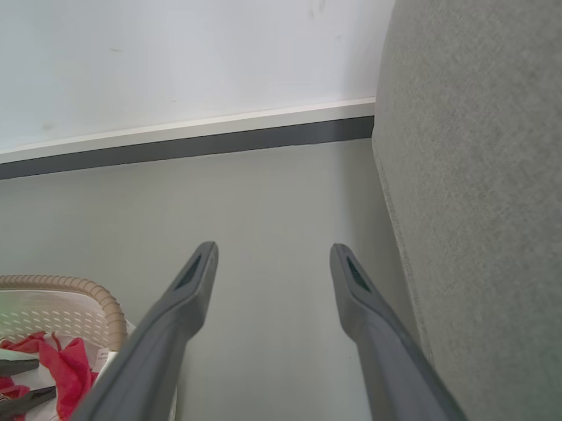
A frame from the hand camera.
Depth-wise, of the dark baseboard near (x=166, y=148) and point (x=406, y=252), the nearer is point (x=406, y=252).
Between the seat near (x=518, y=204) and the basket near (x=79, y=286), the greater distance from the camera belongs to the basket.
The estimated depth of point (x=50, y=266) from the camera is forty centimetres.
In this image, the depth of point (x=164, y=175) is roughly forty-nine centimetres.
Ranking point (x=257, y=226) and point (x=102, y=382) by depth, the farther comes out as point (x=257, y=226).
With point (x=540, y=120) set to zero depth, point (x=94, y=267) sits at thirty centimetres.
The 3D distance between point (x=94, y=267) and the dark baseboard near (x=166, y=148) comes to twenty-three centimetres.
